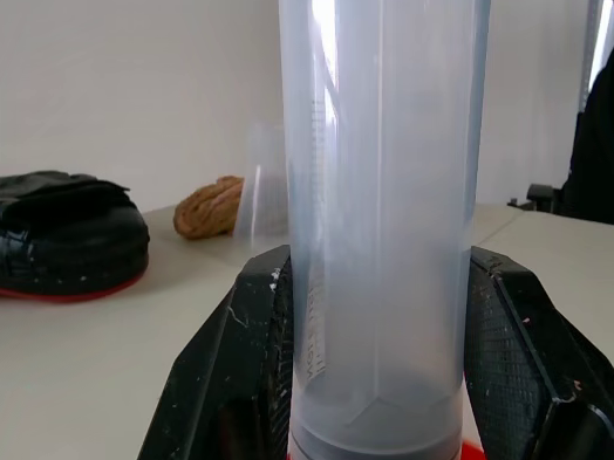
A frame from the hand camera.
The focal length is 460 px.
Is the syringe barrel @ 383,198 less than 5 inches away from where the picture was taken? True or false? true
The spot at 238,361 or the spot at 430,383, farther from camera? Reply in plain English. Looking at the spot at 238,361 and the spot at 430,383, the one further back is the spot at 430,383.
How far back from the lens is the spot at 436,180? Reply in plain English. Judging by eye, the spot at 436,180 is 3 inches from the camera.
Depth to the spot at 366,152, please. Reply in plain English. The scene depth at the spot at 366,152 is 3 inches.
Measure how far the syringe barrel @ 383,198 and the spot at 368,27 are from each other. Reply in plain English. The estimated distance from the spot at 368,27 to the syringe barrel @ 383,198 is 1 inch.
